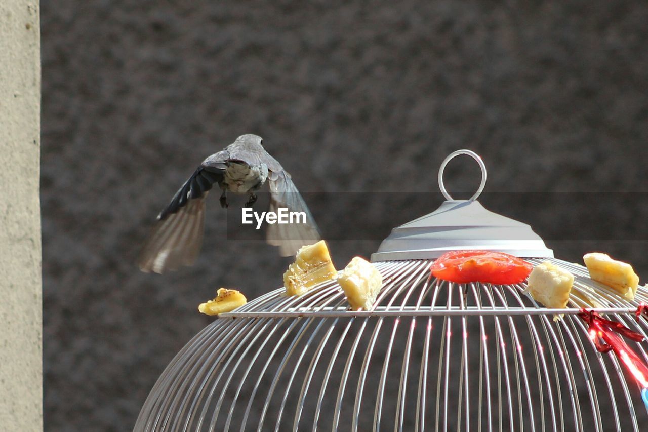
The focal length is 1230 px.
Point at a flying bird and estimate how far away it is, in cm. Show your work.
Pixel: (228, 178)
Edges: (140, 254), (290, 178)
Apparent size = √((290 - 140)² + (254 - 178)²) = 168 px
Actual size ≈ 12.4 cm
Depth = focal length · actual size / apparent size = 1230 · 12.4 / 168 = 90.8 cm
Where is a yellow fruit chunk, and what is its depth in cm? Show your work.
Pixel: (309, 269)
Edges: (286, 293), (328, 247)
Apparent size = √((328 - 286)² + (293 - 247)²) = 62 px
Actual size ≈ 3.9 cm
Depth = focal length · actual size / apparent size = 1230 · 3.9 / 62 = 77.4 cm
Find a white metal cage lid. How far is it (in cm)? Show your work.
Pixel: (460, 229)
Edges: (383, 240), (529, 226)
Apparent size = √((529 - 383)² + (240 - 226)²) = 147 px
Actual size ≈ 9.2 cm
Depth = focal length · actual size / apparent size = 1230 · 9.2 / 147 = 77.0 cm
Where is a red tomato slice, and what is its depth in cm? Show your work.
Pixel: (480, 267)
Edges: (432, 265), (532, 268)
Apparent size = √((532 - 432)² + (268 - 265)²) = 100 px
Actual size ≈ 5.9 cm
Depth = focal length · actual size / apparent size = 1230 · 5.9 / 100 = 72.6 cm
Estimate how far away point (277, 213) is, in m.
0.92
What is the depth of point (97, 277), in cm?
121.1
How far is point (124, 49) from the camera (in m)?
1.22
